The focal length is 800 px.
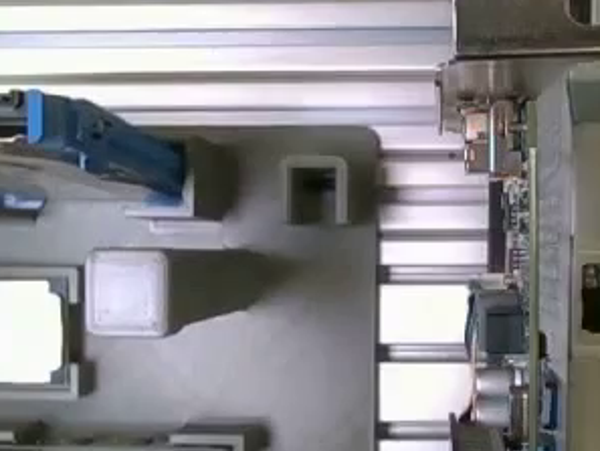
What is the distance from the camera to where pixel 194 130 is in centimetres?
42.1

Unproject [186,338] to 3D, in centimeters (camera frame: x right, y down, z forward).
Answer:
(-5.6, 5.8, 41.4)

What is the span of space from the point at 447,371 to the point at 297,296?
0.09 m

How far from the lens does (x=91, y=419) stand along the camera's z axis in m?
0.42

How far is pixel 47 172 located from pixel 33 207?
0.368 feet

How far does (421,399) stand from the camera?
39.7cm

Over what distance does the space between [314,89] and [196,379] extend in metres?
0.16

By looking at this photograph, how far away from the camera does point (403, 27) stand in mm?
406

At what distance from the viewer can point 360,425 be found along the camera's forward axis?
1.304 feet

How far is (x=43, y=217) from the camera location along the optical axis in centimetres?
43.0

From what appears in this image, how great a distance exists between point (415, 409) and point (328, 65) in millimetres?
180

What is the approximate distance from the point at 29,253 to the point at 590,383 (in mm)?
308

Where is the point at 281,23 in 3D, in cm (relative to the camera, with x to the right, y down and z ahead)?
(-0.8, -10.3, 41.8)

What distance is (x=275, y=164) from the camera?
0.41 meters

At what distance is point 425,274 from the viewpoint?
1.312 feet

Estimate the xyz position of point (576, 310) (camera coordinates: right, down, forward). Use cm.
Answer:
(7.9, 2.4, 21.9)

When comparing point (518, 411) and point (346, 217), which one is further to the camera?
point (346, 217)

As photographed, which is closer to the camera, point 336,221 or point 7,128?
point 7,128

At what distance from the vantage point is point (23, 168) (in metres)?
0.31

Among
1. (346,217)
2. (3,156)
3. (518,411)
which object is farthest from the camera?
(346,217)

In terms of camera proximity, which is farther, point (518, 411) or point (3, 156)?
point (3, 156)

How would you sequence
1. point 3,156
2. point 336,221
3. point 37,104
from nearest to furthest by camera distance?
point 37,104 < point 3,156 < point 336,221
